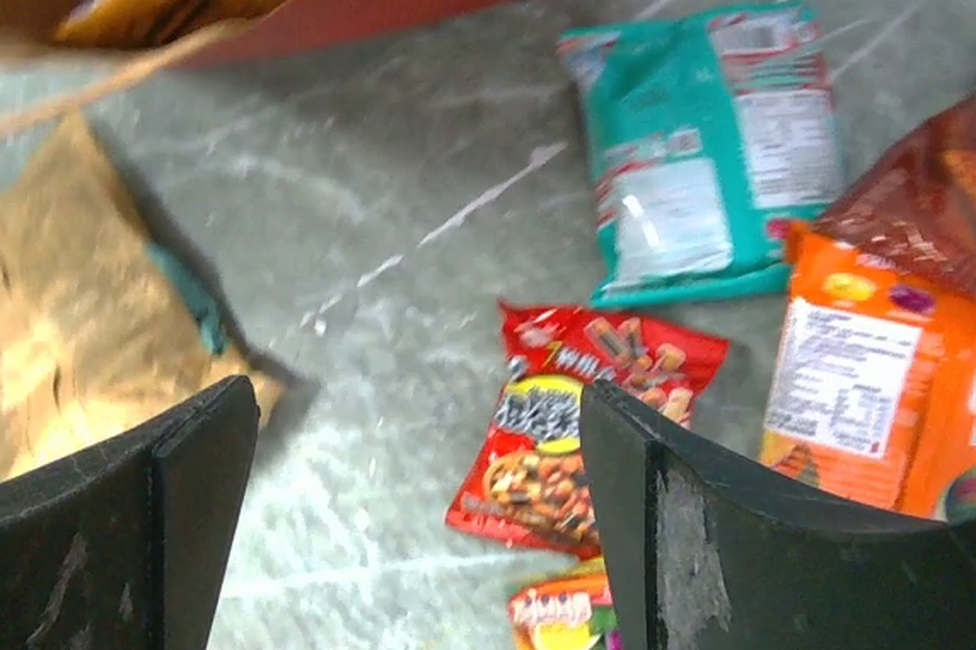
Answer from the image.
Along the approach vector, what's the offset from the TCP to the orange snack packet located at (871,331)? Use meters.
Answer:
0.094 meters
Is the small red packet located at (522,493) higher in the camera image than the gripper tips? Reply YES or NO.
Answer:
NO
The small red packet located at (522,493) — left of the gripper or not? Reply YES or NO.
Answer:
NO
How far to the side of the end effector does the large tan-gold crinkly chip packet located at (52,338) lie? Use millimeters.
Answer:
left 231 millimeters
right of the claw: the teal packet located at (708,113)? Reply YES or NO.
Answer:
YES
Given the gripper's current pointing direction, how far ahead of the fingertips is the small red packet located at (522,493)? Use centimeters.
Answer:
5.5 centimeters
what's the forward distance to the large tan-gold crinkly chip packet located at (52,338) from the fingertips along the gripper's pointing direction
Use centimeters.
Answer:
15.7 centimeters
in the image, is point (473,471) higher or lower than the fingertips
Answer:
lower
